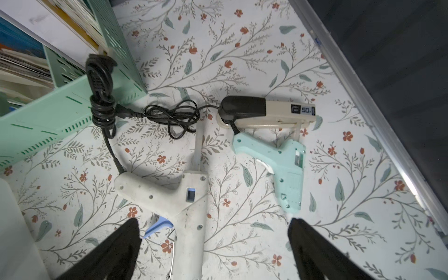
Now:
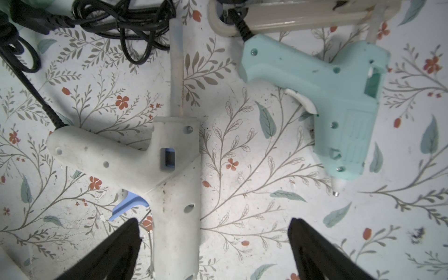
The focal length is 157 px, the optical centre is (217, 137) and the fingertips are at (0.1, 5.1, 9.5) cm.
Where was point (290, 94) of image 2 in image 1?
[259, 162]
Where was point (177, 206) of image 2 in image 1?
[193, 224]
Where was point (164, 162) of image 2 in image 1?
[187, 197]
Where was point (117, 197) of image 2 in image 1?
[146, 224]
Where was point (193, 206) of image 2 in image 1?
[201, 227]
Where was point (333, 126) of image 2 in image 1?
[281, 180]
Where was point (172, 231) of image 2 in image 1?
[188, 241]
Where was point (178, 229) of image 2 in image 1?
[192, 240]
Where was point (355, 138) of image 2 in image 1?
[293, 188]
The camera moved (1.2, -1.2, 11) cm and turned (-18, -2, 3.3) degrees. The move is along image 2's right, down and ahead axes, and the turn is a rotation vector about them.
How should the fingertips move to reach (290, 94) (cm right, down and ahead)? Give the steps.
Same point in image 1: (259, 162)
Lens distortion: small
Without the rotation = (259, 162) rotated by (18, 2, -3.3) degrees = (265, 110)
Disparity in x = 265 - 290 = -25 px
Pixels from centre = 265 - 217 = 48 px
Depth = (focal length * move right - pixels from centre * move ahead) / disparity = (157 * 1.2 - 48 * 11) / (-25) = (188.4 - 528) / (-25) = -339.6 / (-25) = 13.6 cm
Right of the camera: about 6.4 cm
Down from the camera: about -3.4 cm
Offset = (right, down, depth) - fingertips = (6.4, -3.4, 13.6) - (0.1, 5.1, 9.5) = (6.3, -8.5, 4.1) cm
Would the fingertips close on that exact spot? no
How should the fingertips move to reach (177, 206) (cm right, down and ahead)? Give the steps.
Same point in image 1: (193, 224)
Lens distortion: small, but non-square pixels can throw off triangulation
Estimated depth: about 12.7 cm
Right of the camera: about -3.2 cm
Down from the camera: about 5.2 cm
Offset = (right, down, depth) - fingertips = (-3.2, 5.2, 12.7) - (0.1, 5.1, 9.5) = (-3.3, 0.1, 3.2) cm
Would the fingertips close on that exact spot? no
